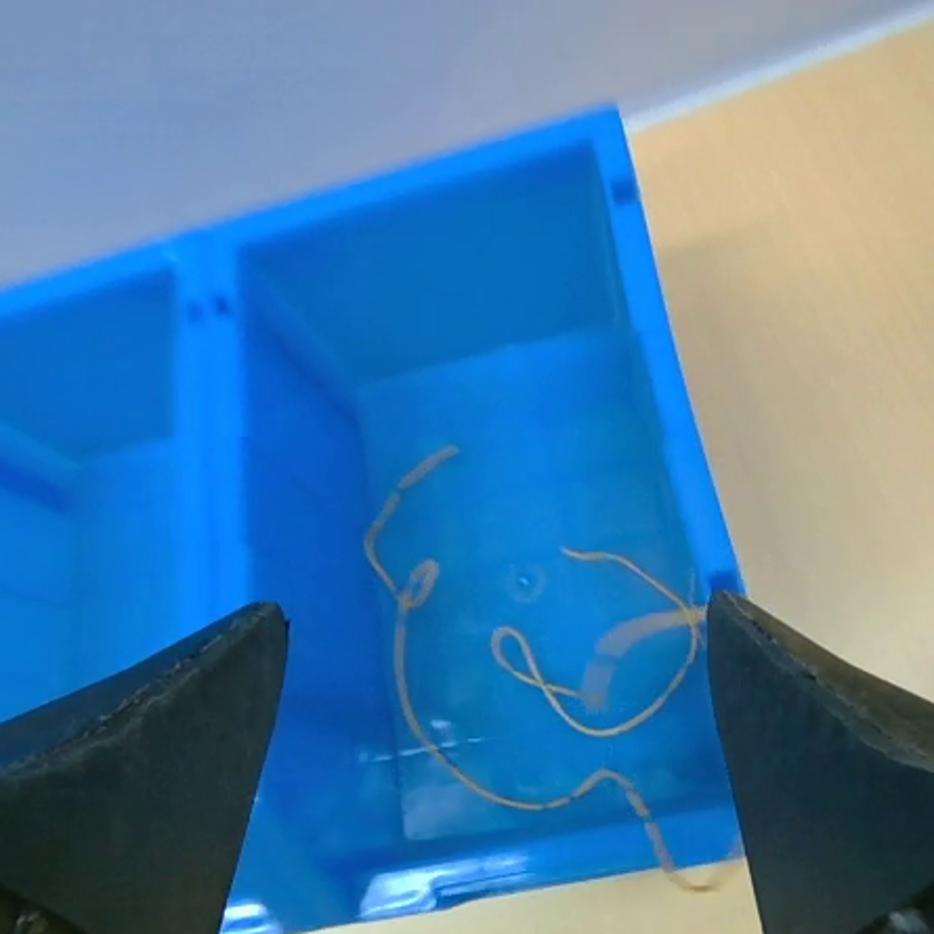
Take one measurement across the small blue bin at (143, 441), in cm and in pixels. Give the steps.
Real size ≈ 24.7 cm
Edge pixels: (179, 237), (356, 917)
Size in the image = sqrt((356 - 179)^2 + (917 - 237)^2) = 703 px
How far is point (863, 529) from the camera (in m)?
0.329
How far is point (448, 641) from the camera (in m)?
0.345
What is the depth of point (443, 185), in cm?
29.9
